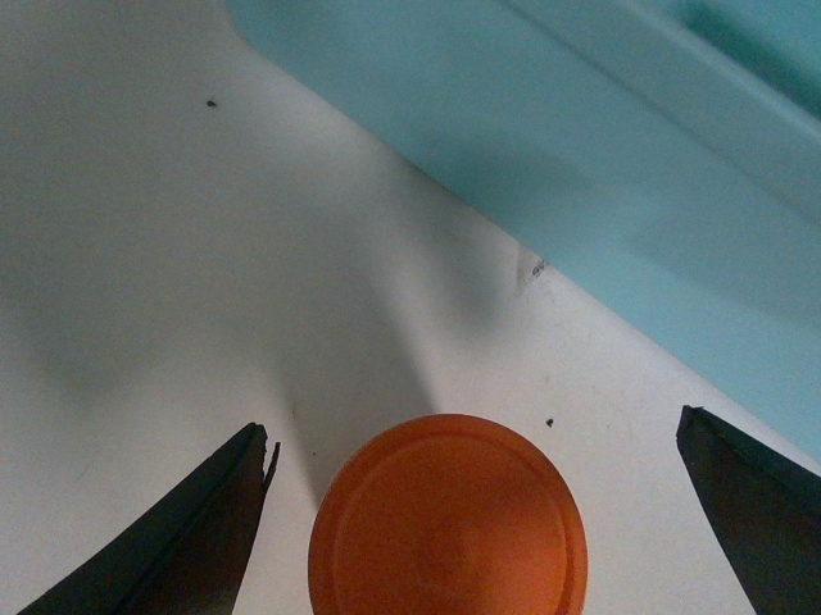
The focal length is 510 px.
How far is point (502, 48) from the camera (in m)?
0.110
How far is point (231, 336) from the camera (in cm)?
16.5
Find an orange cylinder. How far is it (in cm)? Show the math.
Location: (448, 525)
Endpoints: (318, 514), (579, 514)
Size in the image = 579 - 318 = 261 px
Real size: about 4.4 cm
Depth = focal length * real size / size in the image = 510 * 4.4 / 261 = 8.6 cm
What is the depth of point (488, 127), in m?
0.139
